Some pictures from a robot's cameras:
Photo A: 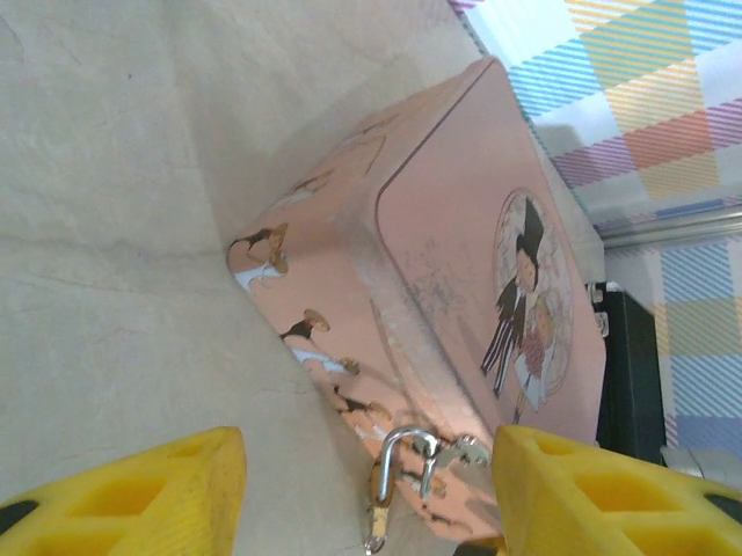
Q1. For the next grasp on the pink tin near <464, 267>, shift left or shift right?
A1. right

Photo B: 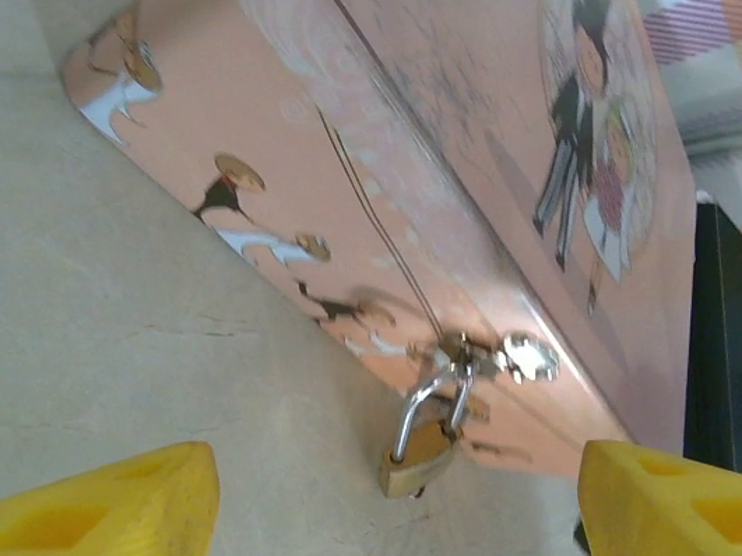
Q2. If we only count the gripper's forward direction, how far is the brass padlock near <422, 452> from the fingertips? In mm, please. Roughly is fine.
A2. 78 mm

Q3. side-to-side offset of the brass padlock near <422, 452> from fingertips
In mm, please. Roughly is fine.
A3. right 10 mm

